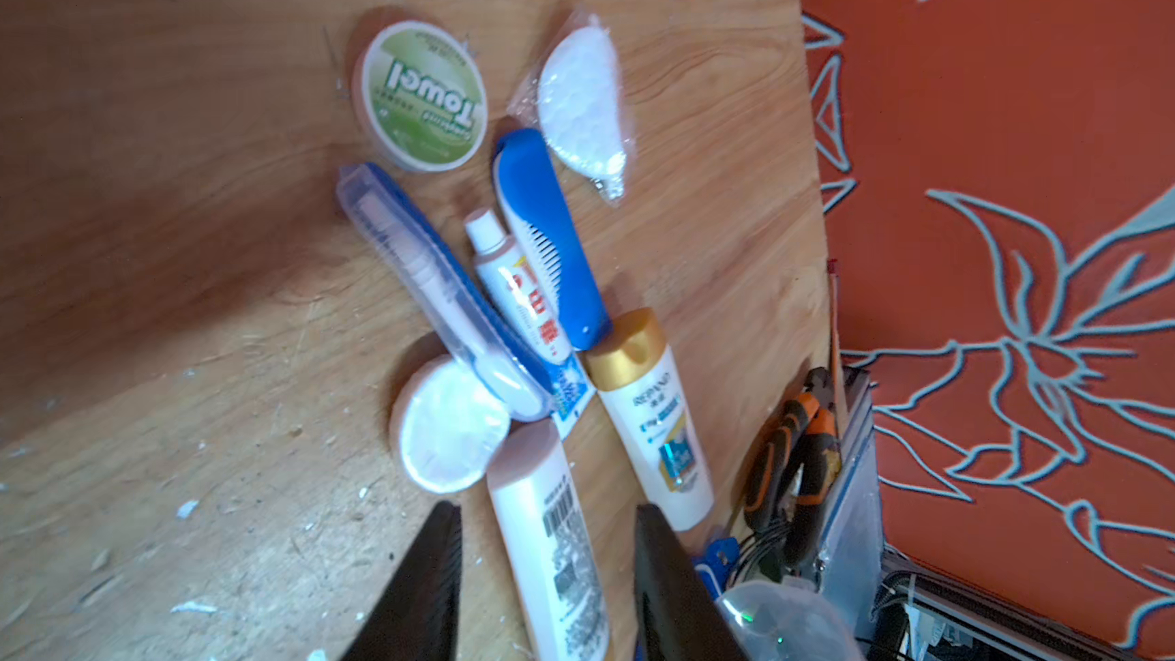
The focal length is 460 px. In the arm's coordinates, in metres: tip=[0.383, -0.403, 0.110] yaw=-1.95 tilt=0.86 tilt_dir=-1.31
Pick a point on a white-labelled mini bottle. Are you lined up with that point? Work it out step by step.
White-labelled mini bottle: at (554, 571)
Going straight down, the gripper lands at: (398, 431)
Gap right in the picture ~ 0.056 m
Gap up in the picture ~ -0.059 m
Picture right, in the arm's axes = (cos(yaw), sin(yaw)) = (cos(-1.95), sin(-1.95)) = (-0.370, -0.929)
Picture up, in the arm's axes = (-sin(yaw), cos(yaw)) = (0.929, -0.370)
Move = gap right * picture right + gap up * picture up = 0.056 * (-0.370, -0.929) + (-0.059) * (0.929, -0.370) = (-0.076, -0.030) m
Target = tip + move = (0.383, -0.403) + (-0.076, -0.030) = (0.307, -0.433) m
Distance to move = sqrt((-0.076)**2 + (-0.030)**2) = 0.082 m
Lined up (within 0.02 m)? 0.082 >= 0.02, so no
